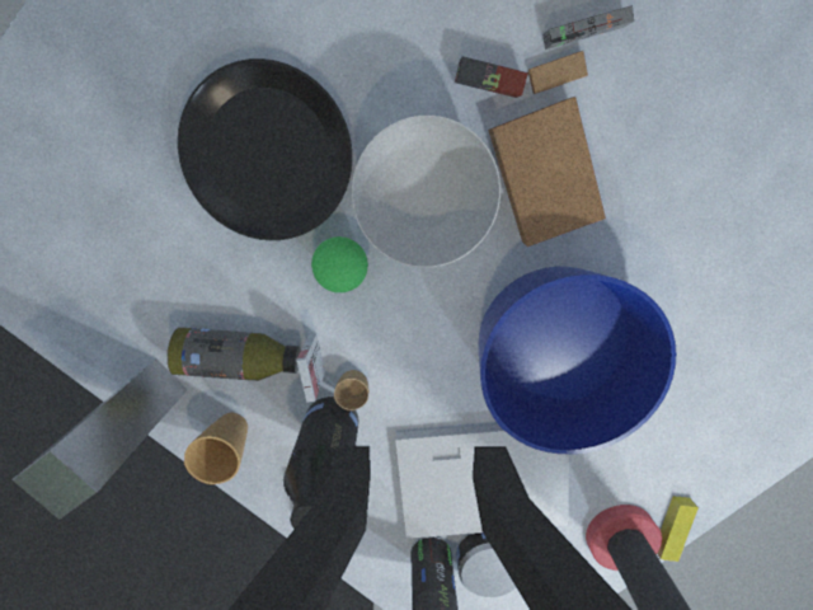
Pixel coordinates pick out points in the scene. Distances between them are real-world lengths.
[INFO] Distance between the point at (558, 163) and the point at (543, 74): 0.08 metres
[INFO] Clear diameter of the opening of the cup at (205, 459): 0.05 metres
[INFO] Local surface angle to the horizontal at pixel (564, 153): 0 degrees
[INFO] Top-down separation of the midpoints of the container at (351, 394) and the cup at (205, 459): 0.15 metres
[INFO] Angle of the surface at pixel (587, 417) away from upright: 8 degrees
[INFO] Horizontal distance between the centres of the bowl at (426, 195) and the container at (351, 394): 0.23 metres
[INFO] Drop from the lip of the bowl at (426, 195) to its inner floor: 0.07 metres
